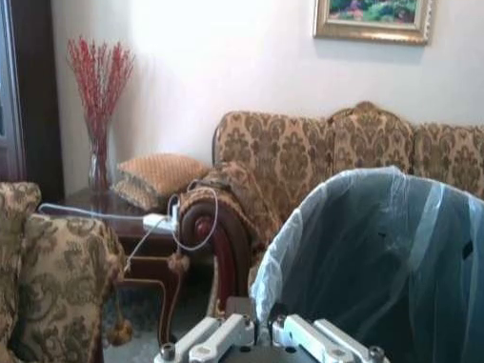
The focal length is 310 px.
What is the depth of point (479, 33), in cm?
218.4
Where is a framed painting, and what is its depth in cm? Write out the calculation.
Location: (373, 9)
Edge pixels: (316, 2), (430, 11)
Size in the image = √((430 − 316)² + (11 − 2)²) = 114 px
Physical size ≈ 79.2 cm
Depth = focal length × physical size ÷ size in the image = 310 × 79.2 ÷ 114 = 215.4 cm
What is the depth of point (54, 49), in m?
2.143
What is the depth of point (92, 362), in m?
0.881
